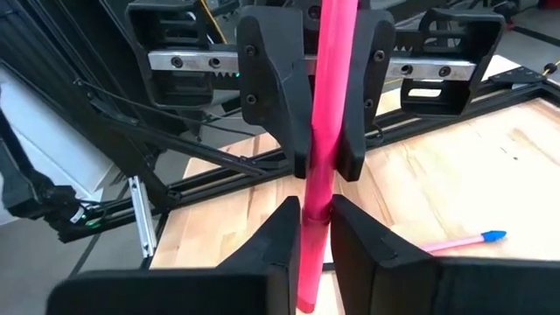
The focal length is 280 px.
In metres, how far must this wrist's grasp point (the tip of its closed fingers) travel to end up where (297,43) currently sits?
0.068

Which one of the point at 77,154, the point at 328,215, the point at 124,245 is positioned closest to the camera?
the point at 328,215

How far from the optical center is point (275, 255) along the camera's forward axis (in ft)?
0.202

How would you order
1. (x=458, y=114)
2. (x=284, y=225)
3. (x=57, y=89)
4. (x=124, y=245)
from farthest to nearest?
(x=124, y=245), (x=57, y=89), (x=458, y=114), (x=284, y=225)

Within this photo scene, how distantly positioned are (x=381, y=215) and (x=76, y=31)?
110.24 inches

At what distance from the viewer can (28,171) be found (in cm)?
56.3

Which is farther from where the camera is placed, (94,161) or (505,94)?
(94,161)

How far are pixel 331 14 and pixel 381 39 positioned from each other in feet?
0.186

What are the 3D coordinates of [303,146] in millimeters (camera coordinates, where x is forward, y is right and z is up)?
(91, 6, 4)

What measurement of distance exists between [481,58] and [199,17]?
147 millimetres

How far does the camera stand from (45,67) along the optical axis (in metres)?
0.415

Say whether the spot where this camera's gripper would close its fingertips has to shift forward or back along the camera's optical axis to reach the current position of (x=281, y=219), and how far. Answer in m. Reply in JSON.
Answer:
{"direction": "back", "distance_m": 0.028}

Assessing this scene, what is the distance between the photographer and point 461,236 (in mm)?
346

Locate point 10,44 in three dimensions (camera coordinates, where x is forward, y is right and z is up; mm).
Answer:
(393, -384, 160)

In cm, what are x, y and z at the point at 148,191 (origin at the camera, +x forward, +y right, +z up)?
(56.7, -27.4, -6.6)

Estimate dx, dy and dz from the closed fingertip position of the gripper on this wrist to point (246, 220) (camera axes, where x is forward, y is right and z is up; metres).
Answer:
(0.393, -0.078, -0.092)

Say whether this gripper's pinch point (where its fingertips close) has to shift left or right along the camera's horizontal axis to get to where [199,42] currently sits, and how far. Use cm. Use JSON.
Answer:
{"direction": "left", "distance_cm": 5.7}

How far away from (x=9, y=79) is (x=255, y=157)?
3.082 metres

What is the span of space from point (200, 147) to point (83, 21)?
2.545 meters

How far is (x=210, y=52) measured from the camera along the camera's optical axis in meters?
0.148

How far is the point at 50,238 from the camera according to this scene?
2485 millimetres

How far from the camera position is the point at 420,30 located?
15.1 centimetres

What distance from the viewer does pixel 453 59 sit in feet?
0.496

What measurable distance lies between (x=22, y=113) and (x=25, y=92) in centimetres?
22.3

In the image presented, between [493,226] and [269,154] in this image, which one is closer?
[493,226]

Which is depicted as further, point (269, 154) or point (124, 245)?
point (124, 245)

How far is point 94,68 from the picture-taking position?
7.822ft
